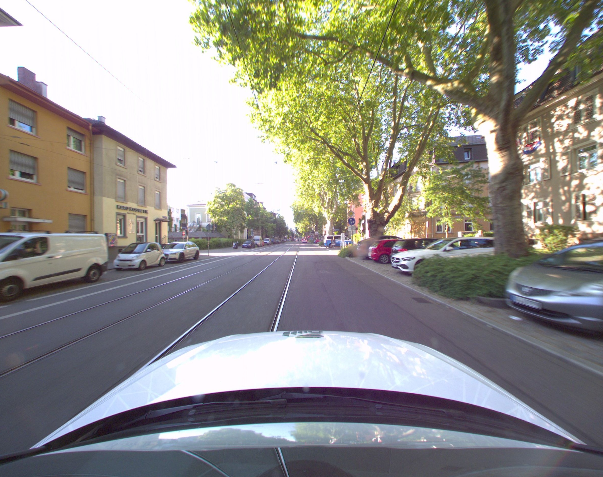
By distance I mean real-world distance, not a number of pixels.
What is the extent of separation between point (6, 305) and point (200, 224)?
54258mm

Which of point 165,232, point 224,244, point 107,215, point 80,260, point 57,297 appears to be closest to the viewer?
point 57,297

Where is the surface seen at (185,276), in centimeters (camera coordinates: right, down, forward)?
(-510, 165, 1072)

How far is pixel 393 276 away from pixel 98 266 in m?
12.4

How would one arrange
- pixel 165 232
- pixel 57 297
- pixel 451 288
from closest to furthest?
pixel 451 288
pixel 57 297
pixel 165 232

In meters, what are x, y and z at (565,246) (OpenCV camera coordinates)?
(5.18, 0.14, 4.89)

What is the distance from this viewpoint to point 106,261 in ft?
35.5

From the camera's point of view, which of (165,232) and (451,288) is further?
(165,232)

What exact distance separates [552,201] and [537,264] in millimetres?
18006

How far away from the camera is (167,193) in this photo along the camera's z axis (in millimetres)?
27682

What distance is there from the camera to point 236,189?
53084 millimetres

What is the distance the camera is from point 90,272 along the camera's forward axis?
995cm

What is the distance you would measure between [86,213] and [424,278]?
2240cm

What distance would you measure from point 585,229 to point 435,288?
16.0 m

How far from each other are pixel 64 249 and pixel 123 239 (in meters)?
13.5

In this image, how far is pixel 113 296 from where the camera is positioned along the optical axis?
721cm

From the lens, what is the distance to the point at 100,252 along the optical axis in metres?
10.4

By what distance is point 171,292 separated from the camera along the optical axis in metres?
7.34

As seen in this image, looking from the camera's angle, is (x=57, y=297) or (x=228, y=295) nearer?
(x=228, y=295)

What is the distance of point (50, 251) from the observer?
8302 mm

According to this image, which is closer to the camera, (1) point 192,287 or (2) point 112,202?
(1) point 192,287

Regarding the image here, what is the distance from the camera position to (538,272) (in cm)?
438

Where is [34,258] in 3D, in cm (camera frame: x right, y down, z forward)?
(-851, 62, 779)
